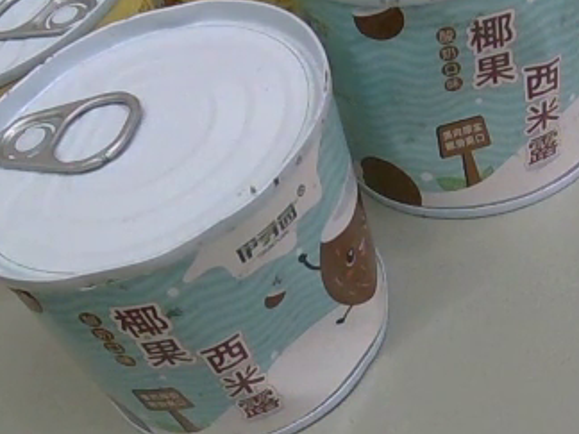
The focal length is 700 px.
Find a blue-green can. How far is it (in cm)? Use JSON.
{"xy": [174, 222], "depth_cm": 11.1}
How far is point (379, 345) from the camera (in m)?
0.158
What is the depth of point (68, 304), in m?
0.113
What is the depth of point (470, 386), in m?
0.146
